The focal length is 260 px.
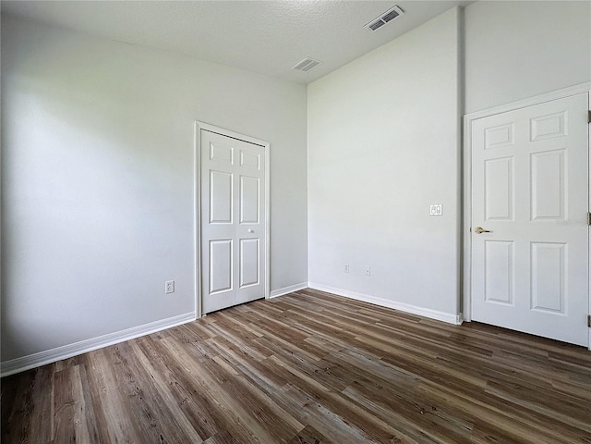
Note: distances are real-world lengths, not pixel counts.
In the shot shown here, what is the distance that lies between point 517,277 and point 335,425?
2.18m

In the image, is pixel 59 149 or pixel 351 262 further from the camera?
pixel 351 262

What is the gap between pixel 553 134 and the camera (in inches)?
87.4

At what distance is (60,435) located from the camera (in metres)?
1.35

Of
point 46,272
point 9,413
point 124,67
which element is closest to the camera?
point 9,413

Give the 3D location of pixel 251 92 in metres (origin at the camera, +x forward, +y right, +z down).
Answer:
(3.39, -0.57, -1.69)

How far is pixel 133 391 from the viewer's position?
168 cm

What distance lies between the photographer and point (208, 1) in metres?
2.18

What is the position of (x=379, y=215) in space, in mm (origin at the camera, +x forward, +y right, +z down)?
(3209, 1043, -74)

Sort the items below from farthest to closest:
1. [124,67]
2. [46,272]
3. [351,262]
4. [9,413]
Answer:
[351,262] > [124,67] > [46,272] > [9,413]

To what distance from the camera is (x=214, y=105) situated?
305cm

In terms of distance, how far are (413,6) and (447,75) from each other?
0.72 meters

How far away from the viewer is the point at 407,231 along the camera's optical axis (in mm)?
2957

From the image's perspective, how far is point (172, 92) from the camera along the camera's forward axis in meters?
2.73

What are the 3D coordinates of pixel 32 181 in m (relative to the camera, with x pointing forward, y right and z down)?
(2.04, -2.06, -0.31)

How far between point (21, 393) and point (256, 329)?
165 cm

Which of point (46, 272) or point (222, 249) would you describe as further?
point (222, 249)

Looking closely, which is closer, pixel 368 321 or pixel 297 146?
pixel 368 321

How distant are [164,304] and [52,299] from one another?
2.88ft

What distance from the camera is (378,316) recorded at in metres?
2.85

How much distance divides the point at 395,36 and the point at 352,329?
3218 millimetres

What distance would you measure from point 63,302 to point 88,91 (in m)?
1.80

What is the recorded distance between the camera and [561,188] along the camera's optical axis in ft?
7.18
